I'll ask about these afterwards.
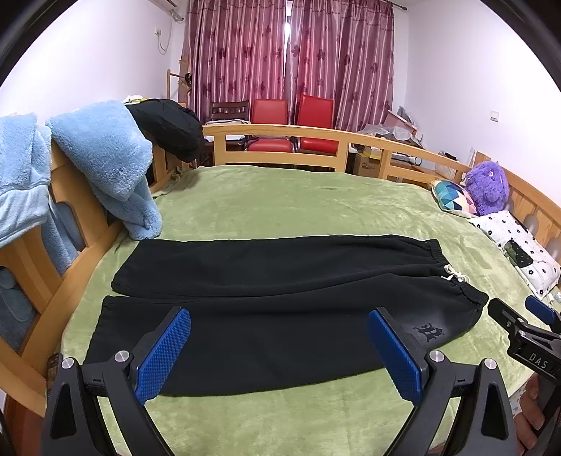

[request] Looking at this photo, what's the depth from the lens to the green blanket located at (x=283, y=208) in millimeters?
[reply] 821
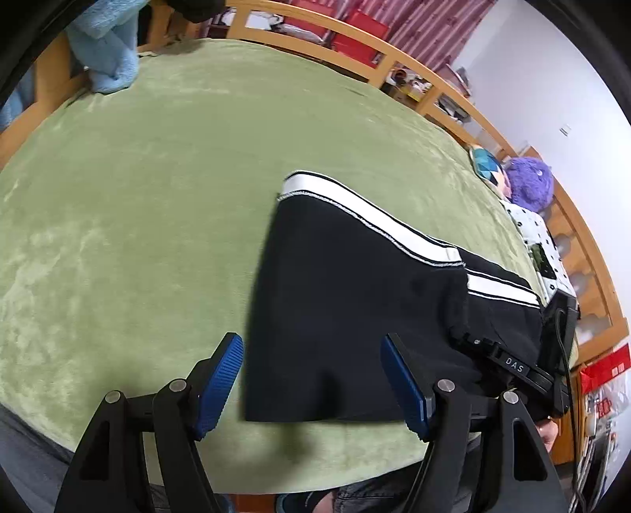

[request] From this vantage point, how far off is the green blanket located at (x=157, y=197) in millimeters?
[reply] 214
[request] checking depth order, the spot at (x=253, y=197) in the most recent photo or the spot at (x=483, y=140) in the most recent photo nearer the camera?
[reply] spot at (x=253, y=197) in the most recent photo
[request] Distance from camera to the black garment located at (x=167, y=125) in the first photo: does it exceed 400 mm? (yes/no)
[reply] yes
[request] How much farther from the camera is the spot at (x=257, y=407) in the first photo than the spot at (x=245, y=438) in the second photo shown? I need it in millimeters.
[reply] 105
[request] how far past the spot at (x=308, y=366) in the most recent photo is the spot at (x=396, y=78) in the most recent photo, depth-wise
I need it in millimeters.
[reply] 1183
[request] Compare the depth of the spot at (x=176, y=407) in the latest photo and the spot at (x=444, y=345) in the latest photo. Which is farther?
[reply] spot at (x=444, y=345) in the latest photo
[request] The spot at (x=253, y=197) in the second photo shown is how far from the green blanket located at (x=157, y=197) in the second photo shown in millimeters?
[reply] 111
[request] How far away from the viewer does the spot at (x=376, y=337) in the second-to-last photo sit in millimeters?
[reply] 98
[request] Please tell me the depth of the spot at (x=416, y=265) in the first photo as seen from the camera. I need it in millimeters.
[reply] 501
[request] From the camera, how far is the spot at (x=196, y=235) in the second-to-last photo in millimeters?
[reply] 639
